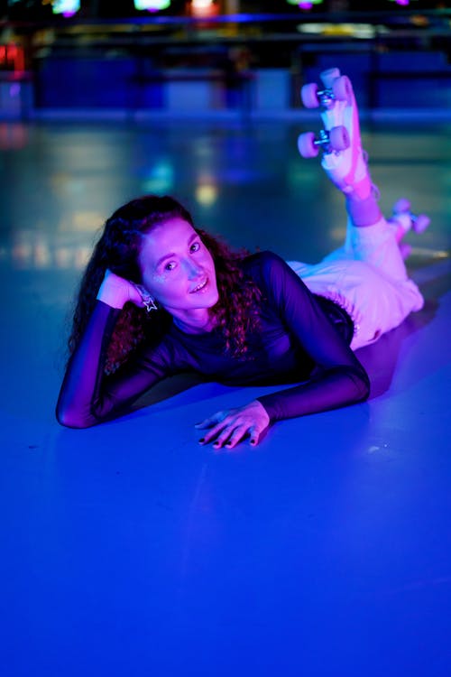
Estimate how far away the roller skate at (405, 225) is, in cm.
277.1
